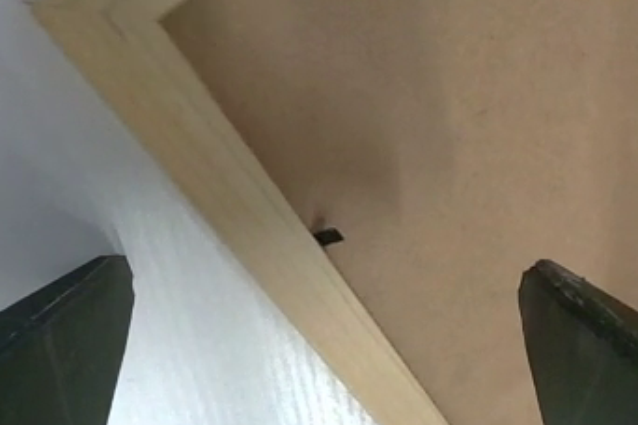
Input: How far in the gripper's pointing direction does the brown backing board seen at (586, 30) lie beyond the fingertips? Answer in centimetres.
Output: 6.2 centimetres
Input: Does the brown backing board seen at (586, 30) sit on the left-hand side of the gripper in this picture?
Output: no
